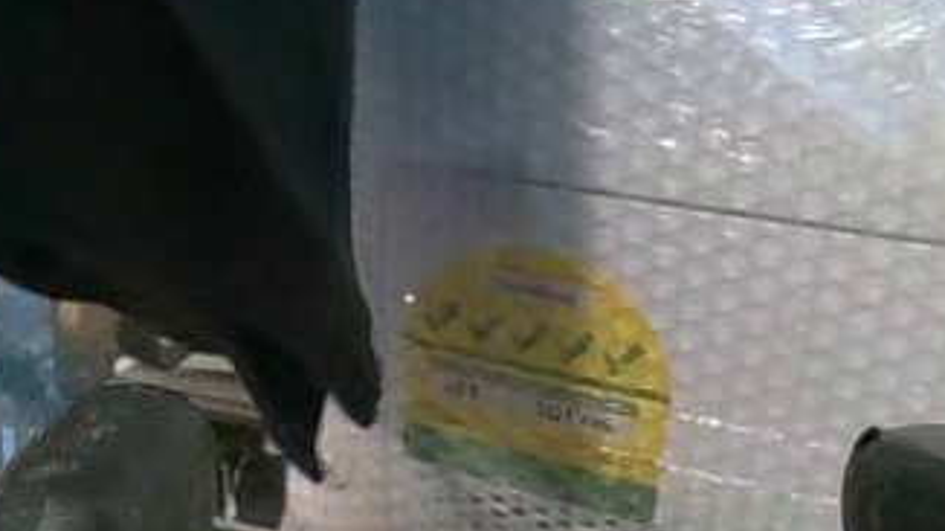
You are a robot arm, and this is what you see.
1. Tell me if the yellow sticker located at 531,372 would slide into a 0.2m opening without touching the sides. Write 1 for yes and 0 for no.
1
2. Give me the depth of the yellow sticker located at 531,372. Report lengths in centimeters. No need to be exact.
Estimated at 34cm.
